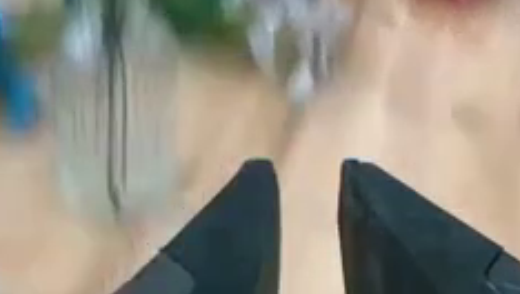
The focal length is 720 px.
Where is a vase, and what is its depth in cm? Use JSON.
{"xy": [116, 61], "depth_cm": 32.3}
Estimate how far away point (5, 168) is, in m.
0.388
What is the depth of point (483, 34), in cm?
53.7
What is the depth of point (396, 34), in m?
0.523
